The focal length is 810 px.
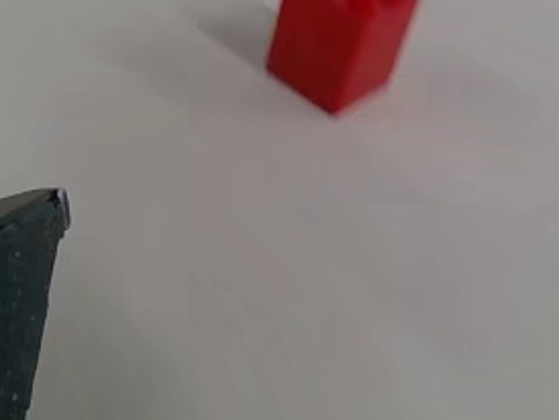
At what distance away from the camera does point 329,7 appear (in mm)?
228

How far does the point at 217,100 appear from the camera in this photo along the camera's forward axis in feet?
0.777

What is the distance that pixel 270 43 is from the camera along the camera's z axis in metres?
0.247

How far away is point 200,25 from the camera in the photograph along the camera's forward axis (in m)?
0.262

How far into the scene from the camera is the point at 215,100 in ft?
0.776

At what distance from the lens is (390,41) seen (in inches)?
9.56

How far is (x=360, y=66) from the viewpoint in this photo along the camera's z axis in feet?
0.770
